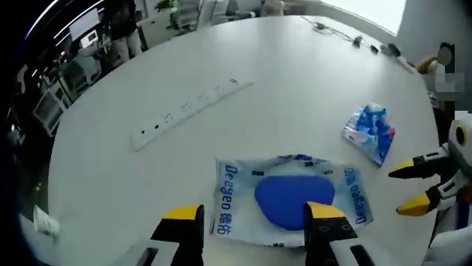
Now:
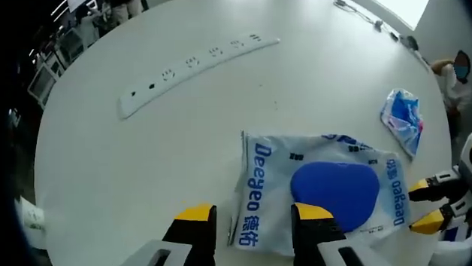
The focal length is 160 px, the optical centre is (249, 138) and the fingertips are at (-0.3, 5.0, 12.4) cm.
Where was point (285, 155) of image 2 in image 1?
[248, 172]
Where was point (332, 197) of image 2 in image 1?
[289, 202]
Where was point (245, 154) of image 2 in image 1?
[218, 172]
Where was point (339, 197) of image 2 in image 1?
[295, 202]
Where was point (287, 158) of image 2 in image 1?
[250, 174]
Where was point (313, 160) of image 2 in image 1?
[272, 175]
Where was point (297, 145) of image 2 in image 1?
[258, 165]
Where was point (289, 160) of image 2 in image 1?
[252, 175]
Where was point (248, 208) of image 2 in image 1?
[222, 207]
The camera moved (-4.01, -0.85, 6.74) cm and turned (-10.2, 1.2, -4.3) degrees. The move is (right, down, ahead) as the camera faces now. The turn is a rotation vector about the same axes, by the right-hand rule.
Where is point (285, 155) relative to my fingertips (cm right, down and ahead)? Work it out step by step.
Match in image 1: (248, 172)
Lens distortion: small
Corrected for the turn = (248, 172) rotated by (10.2, -1.2, 4.3) degrees = (243, 143)
Shift in x = 243 − 285 = -42 px
Pixels from centre = 243 − 249 = -6 px
Depth = (focal length × move right − pixels from centre × move ahead) ÷ shift = (160 × (-4.01) − (-6) × 6.74) ÷ (-42) = (-641.6 − (-40.44)) ÷ (-42) = -601.16 ÷ (-42) = 14.3 cm
Right of the camera = (x − centre x) × depth ÷ focal length = (285 − 249) × 14.3 ÷ 160 = 3.2 cm
Down from the camera = (y − centre y) × depth ÷ focal length = (155 − 138) × 14.3 ÷ 160 = 1.5 cm
Offset = (right, down, depth) − fingertips = (3.2, 1.5, 14.3) − (-0.3, 5.0, 12.4) = (3.5, -3.5, 1.9) cm
Between the fingers? no
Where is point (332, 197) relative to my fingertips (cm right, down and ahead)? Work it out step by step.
Match in image 1: (289, 202)
Lens distortion: too large to triangulate
Depth ≈ 13.2 cm
Right of the camera ≈ 8.0 cm
Down from the camera ≈ 5.7 cm
Offset = (right, down, depth) − fingertips = (8.0, 5.7, 13.2) − (-0.3, 5.0, 12.4) = (8.3, 0.7, 0.8) cm
Between the fingers? no
